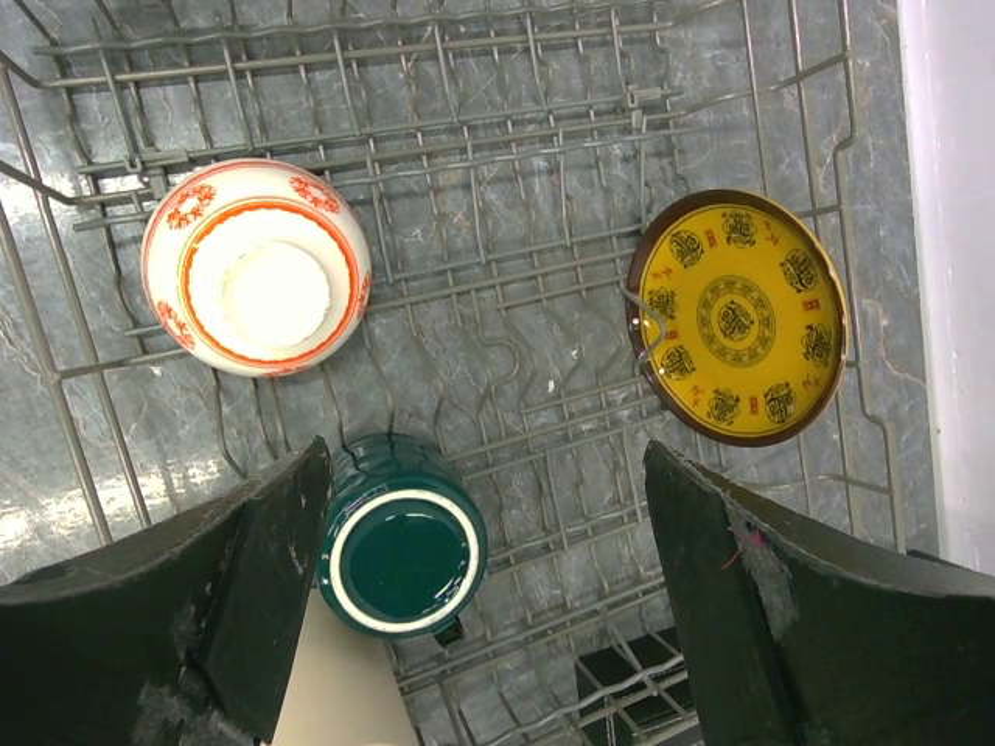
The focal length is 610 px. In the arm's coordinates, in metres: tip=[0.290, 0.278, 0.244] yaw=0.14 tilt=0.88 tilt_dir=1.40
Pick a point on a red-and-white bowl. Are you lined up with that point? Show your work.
Red-and-white bowl: pixel (257, 275)
Going straight down, the gripper lands at: (358, 394)
Gap right in the image: about -0.054 m
Gap up in the image: about 0.060 m
Image right, in the arm's axes = (cos(yaw), sin(yaw)) = (cos(0.14), sin(0.14)) = (0.990, 0.140)
Image up, in the arm's axes = (-sin(yaw), cos(yaw)) = (-0.140, 0.990)
Move = gap right * image right + gap up * image up = -0.054 * (0.990, 0.140) + 0.060 * (-0.140, 0.990) = (-0.062, 0.052) m
Target = tip + move = (0.290, 0.278) + (-0.062, 0.052) = (0.228, 0.330) m
Length of the move = sqrt((-0.062)^2 + 0.052^2) = 0.081 m
Lined up (within 0.02 m)? 0.081 >= 0.02, so no
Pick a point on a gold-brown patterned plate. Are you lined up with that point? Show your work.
Gold-brown patterned plate: pixel (740, 341)
Going straight down, the gripper lands at: (358, 394)
Gap right in the image: about 0.212 m
Gap up in the image: about 0.030 m
Image right, in the arm's axes = (cos(yaw), sin(yaw)) = (cos(0.14), sin(0.14)) = (0.990, 0.140)
Image up, in the arm's axes = (-sin(yaw), cos(yaw)) = (-0.140, 0.990)
Move = gap right * image right + gap up * image up = 0.212 * (0.990, 0.140) + 0.030 * (-0.140, 0.990) = (0.206, 0.059) m
Target = tip + move = (0.290, 0.278) + (0.206, 0.059) = (0.496, 0.337) m
Length of the move = sqrt(0.206^2 + 0.059^2) = 0.214 m
Lined up (within 0.02 m)? 0.214 >= 0.02, so no
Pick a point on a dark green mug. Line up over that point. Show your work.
Dark green mug: pixel (401, 563)
Going straight down, the gripper lands at: (358, 394)
Gap right in the image: about 0.006 m
Gap up in the image: about -0.073 m
Image right, in the arm's axes = (cos(yaw), sin(yaw)) = (cos(0.14), sin(0.14)) = (0.990, 0.140)
Image up, in the arm's axes = (-sin(yaw), cos(yaw)) = (-0.140, 0.990)
Move = gap right * image right + gap up * image up = 0.006 * (0.990, 0.140) + (-0.073) * (-0.140, 0.990) = (0.016, -0.071) m
Target = tip + move = (0.290, 0.278) + (0.016, -0.071) = (0.306, 0.207) m
Length of the move = sqrt(0.016^2 + (-0.071)^2) = 0.073 m
Lined up before moving (within 0.02 m)? 0.073 >= 0.02, so no
